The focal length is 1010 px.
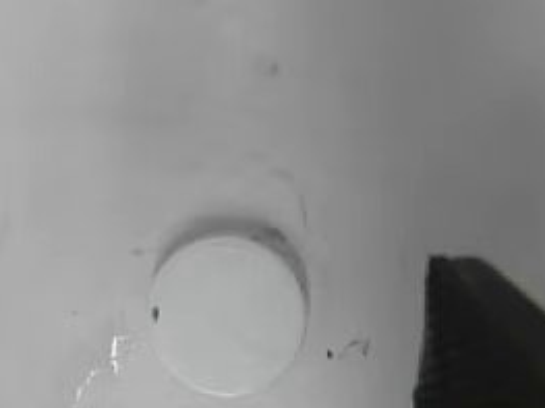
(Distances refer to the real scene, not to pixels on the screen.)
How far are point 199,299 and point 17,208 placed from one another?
50 mm

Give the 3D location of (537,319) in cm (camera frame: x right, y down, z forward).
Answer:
(2.6, 1.1, 10.4)

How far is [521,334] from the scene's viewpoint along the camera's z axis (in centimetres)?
10.1

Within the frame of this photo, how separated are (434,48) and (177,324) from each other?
0.293 feet

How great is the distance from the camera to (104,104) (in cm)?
24.5

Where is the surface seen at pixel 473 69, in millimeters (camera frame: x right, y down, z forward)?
(47, -32, 241)

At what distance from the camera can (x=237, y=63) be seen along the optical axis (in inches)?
9.58

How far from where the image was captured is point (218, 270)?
24.3 cm

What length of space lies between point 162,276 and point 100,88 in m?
0.048

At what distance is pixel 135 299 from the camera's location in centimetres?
24.6

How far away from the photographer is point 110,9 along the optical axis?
0.244m

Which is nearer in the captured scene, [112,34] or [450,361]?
[450,361]

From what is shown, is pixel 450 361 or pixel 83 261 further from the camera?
pixel 83 261

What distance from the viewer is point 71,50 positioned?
0.244m

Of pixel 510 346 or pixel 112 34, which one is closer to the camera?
pixel 510 346

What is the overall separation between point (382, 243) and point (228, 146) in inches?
1.69

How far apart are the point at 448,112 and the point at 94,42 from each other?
0.285 feet

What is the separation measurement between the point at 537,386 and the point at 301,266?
15.4 centimetres

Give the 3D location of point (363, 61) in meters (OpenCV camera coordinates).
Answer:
(0.022, -0.034, 0.242)

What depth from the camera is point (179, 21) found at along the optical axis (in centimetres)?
24.3

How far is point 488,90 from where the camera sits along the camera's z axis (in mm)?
242
